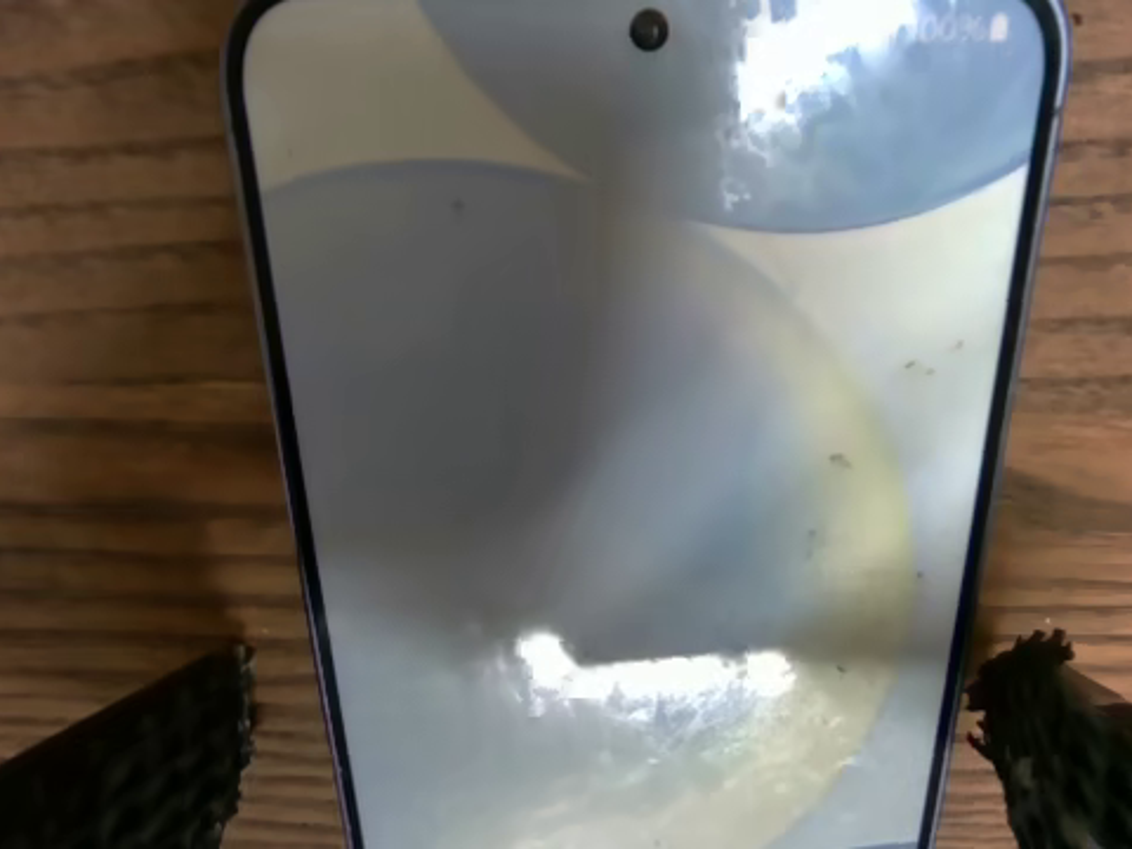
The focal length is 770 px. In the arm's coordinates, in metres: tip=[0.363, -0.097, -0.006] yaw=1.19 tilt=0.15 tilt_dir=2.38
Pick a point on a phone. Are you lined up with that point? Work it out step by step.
Phone: pixel (640, 232)
Going straight down, the gripper lands at: (591, 697)
Offset right in the picture ≈ 0.004 m
Offset up in the picture ≈ 0.057 m
Picture right, in the arm's axes = (cos(yaw), sin(yaw)) = (cos(1.19), sin(1.19)) = (0.372, 0.928)
Picture up, in the arm's axes = (-sin(yaw), cos(yaw)) = (-0.928, 0.372)
Move = offset right * picture right + offset up * picture up = 0.004 * (0.372, 0.928) + 0.057 * (-0.928, 0.372) = (-0.051, 0.025) m
Goal = tip + move = (0.363, -0.097) + (-0.051, 0.025) = (0.312, -0.072) m
Length of the move = sqrt((-0.051)^2 + 0.025^2) = 0.057 m
Lined up (within 0.02 m)? 0.057 >= 0.02, so no
